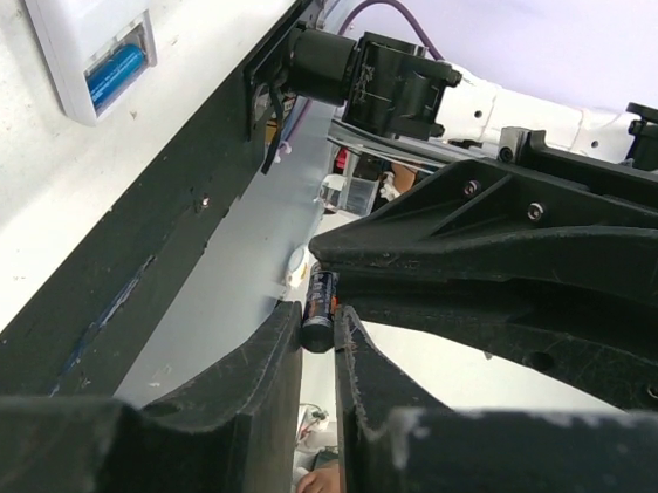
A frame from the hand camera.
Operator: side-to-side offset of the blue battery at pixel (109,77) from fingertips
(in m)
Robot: left 0.093 metres
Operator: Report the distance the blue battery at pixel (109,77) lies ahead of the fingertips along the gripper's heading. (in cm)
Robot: 11.2 centimetres
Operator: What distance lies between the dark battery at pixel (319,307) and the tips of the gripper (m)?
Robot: 0.002 metres
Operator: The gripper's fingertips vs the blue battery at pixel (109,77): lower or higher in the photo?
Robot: lower
